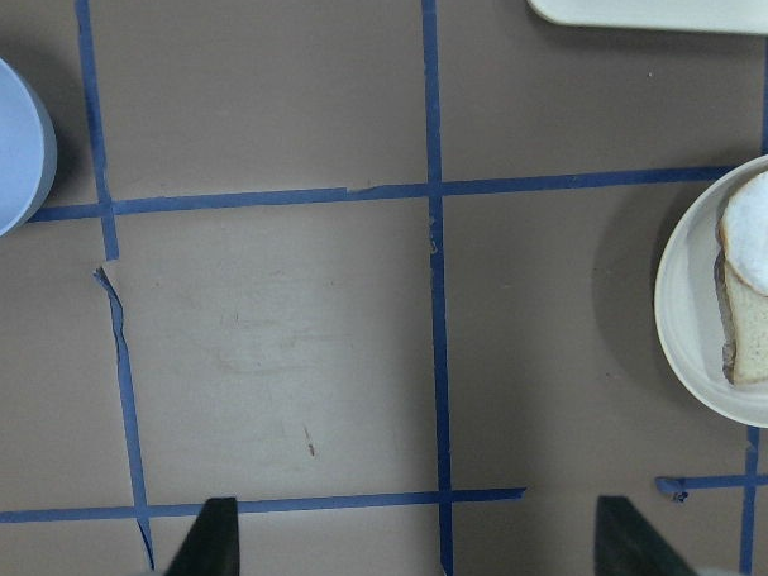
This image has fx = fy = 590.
With 0.5 meters more along my pointing direction, would I still be short of the plate near (687, 312)? -> no
gripper to the plate near (687, 312): go left or go right? Tell me briefly. -> Right, as far as I can tell.
Determine, in the wrist camera frame, whether the TCP must shift up or down to point straight at the plate near (687, 312). Tell me briefly. -> Up, in its own frame.
